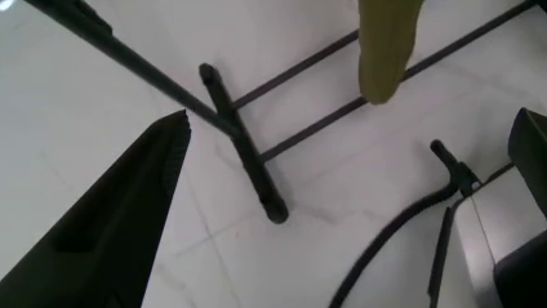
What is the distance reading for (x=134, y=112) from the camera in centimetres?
103.3

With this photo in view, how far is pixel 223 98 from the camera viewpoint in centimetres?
94.7

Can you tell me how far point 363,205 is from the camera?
32.66 inches

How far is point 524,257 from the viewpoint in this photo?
0.502 meters

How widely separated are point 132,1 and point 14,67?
36.3 centimetres

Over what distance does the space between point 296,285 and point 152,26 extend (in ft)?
2.369

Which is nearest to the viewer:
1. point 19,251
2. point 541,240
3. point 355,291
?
point 541,240

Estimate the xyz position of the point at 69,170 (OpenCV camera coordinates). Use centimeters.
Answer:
(-48.0, 3.8, 104.6)

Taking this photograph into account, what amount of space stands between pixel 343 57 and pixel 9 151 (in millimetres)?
858

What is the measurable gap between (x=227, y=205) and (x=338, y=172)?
0.813 feet

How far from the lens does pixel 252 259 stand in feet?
2.856

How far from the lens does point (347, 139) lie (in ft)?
2.851

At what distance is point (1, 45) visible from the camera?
1205 mm

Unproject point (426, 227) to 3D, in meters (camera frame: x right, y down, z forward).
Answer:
(0.293, 0.141, 0.783)

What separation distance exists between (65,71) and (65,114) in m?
0.119

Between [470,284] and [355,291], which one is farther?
[355,291]

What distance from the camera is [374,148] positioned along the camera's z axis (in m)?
0.849

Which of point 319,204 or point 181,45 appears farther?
point 181,45

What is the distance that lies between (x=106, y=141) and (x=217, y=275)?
1.392ft

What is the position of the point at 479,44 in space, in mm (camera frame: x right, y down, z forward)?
(436, -232, 836)

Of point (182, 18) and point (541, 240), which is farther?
point (182, 18)

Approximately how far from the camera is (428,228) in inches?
30.75

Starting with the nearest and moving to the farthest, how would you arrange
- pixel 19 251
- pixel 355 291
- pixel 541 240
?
1. pixel 541 240
2. pixel 355 291
3. pixel 19 251
